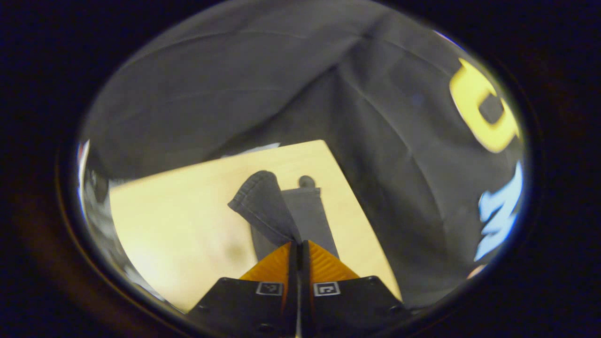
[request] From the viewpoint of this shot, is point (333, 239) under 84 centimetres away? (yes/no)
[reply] yes
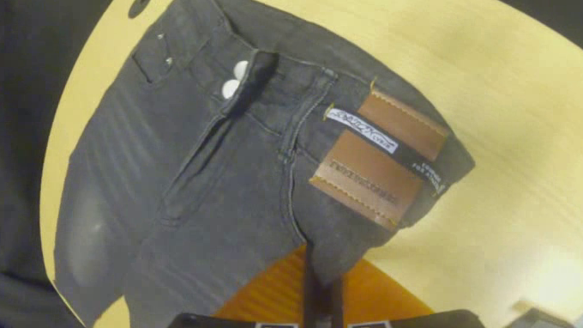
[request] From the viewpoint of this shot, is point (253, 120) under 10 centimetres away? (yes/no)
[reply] no
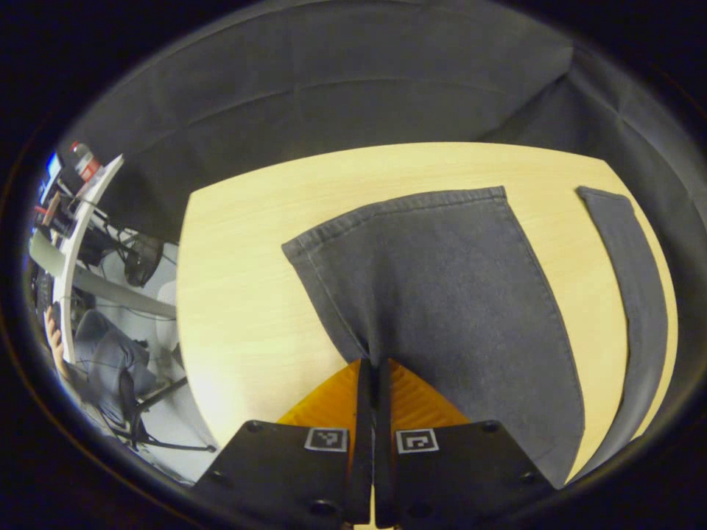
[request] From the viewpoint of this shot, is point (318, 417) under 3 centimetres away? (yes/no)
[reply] no
